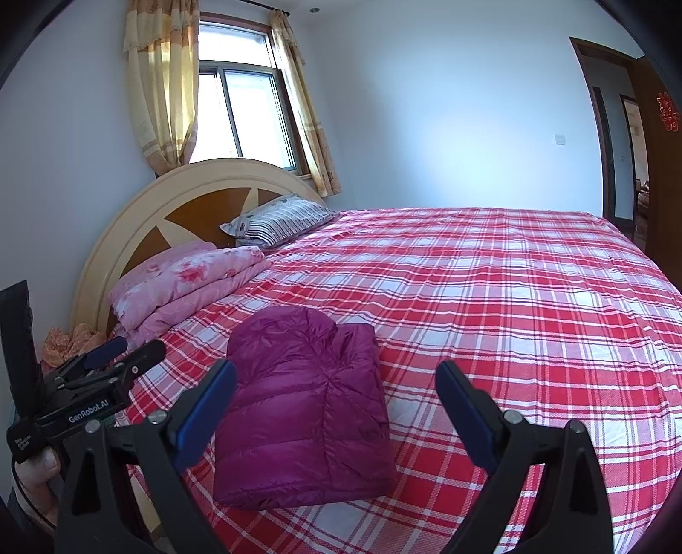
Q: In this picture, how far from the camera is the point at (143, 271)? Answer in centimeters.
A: 87.5 cm
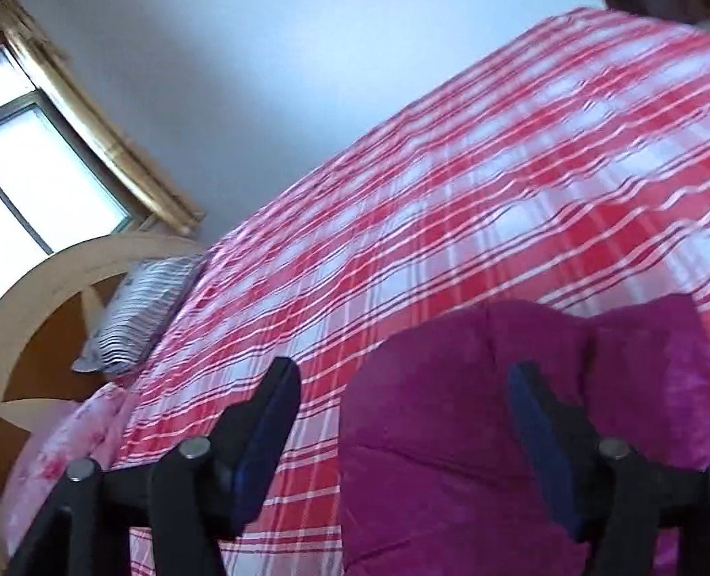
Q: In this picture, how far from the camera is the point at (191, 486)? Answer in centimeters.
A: 6.7 cm
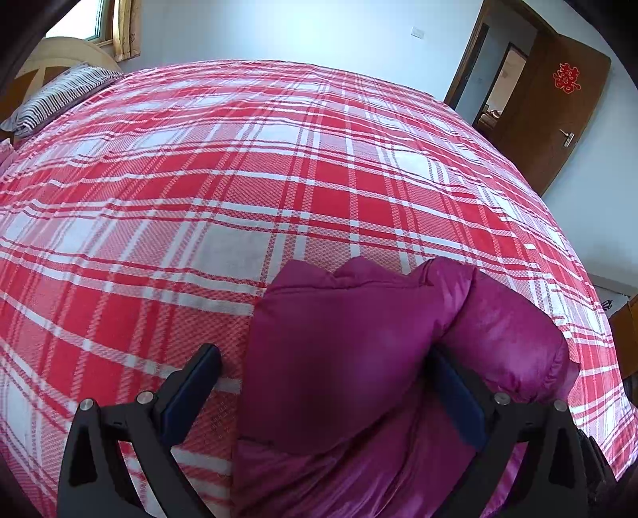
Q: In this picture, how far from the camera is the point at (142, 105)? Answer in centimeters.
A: 30.5 cm
